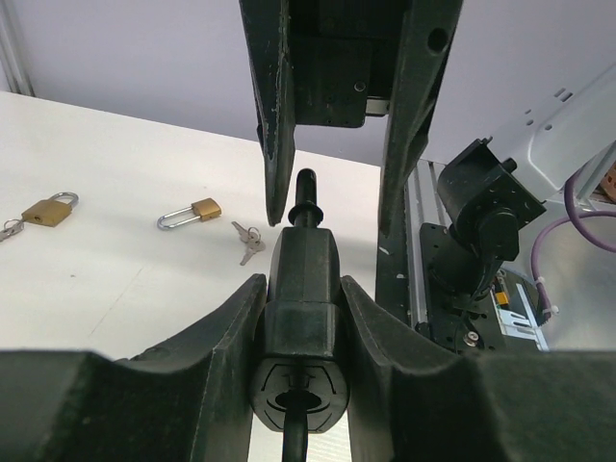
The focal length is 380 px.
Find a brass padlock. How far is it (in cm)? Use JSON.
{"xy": [48, 212], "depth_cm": 40.8}
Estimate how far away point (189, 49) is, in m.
0.624
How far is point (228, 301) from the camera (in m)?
0.113
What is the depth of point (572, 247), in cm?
51.2
